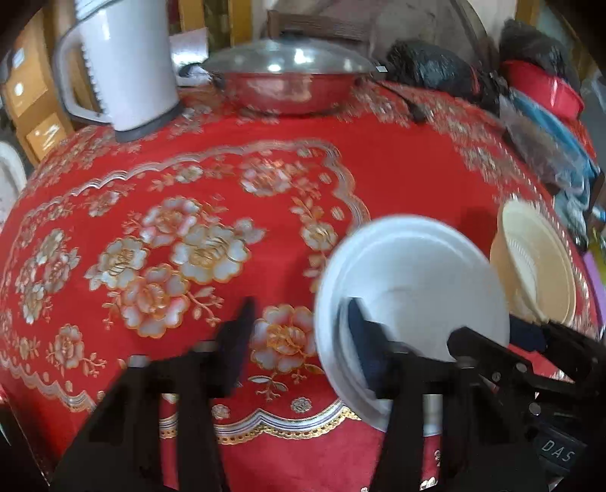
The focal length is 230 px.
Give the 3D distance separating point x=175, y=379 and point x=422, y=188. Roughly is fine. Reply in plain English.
0.26 metres or so.
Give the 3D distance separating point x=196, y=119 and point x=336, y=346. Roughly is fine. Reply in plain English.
0.34 metres or so.
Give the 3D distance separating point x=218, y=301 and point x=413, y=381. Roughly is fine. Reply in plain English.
0.13 metres or so.
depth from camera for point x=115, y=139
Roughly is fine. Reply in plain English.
Looks like 0.27 metres.
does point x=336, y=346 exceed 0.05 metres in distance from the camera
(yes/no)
yes
